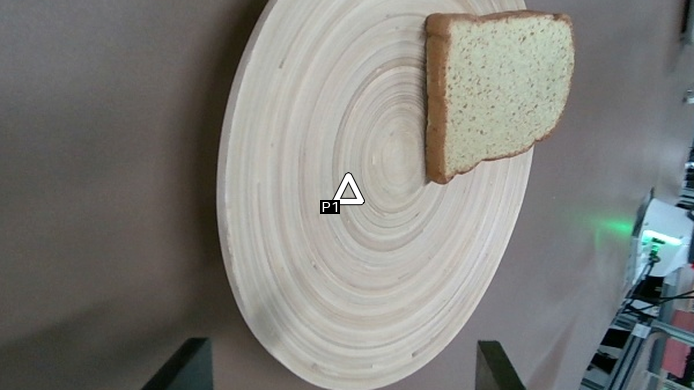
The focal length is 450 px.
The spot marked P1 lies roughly 12 cm from the fingertips.
